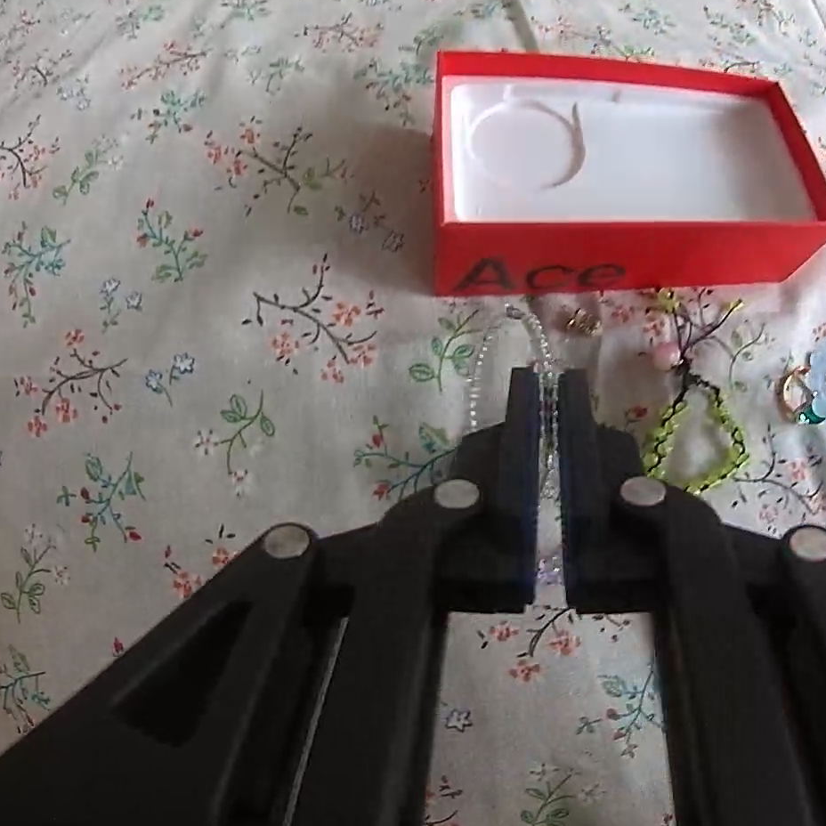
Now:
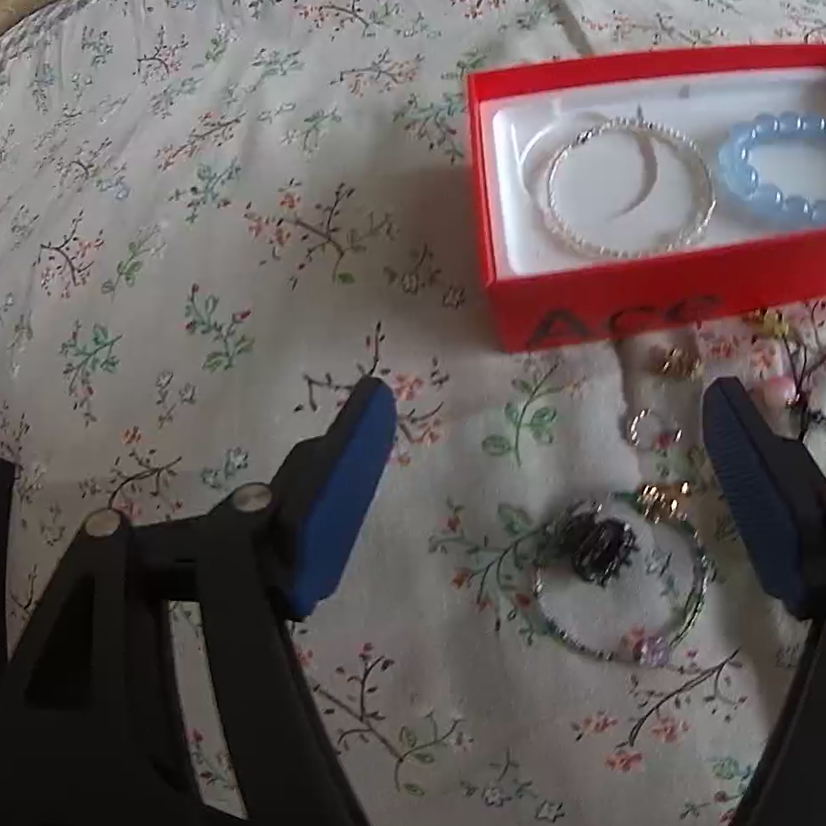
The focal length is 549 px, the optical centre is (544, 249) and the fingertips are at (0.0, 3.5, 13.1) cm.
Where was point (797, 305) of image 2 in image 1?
[687, 288]
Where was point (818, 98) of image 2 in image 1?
[730, 120]
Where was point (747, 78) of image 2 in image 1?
[671, 94]
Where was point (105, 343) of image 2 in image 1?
[52, 246]
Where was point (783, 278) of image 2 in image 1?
[679, 261]
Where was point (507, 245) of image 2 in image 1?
[455, 196]
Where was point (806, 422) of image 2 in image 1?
[687, 383]
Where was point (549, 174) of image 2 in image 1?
[492, 144]
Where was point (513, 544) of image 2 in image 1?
[430, 461]
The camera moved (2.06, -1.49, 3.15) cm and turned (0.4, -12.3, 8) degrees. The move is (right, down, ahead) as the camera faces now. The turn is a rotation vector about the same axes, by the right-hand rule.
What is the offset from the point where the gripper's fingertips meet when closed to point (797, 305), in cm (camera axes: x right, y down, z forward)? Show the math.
Match in image 1: (687, 288)
Lens distortion: too large to triangulate
Depth by eye ≈ 20.1 cm
Right of the camera ≈ 10.0 cm
Down from the camera ≈ 2.2 cm
From the fingertips = (right, down, depth) - fingertips = (10.0, 2.2, 20.1) - (0.0, 3.5, 13.1) = (10.0, -1.3, 7.0) cm
Would closing now pinch that exact spot? no
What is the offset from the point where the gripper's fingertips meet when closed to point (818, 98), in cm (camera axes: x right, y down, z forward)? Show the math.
Match in image 1: (730, 120)
Lens distortion: too large to triangulate
Depth by eye ≈ 20.6 cm
Right of the camera ≈ 11.6 cm
Down from the camera ≈ -6.4 cm
From the fingertips = (right, down, depth) - fingertips = (11.6, -6.4, 20.6) - (0.0, 3.5, 13.1) = (11.6, -9.9, 7.5) cm
Would closing now pinch that exact spot? no
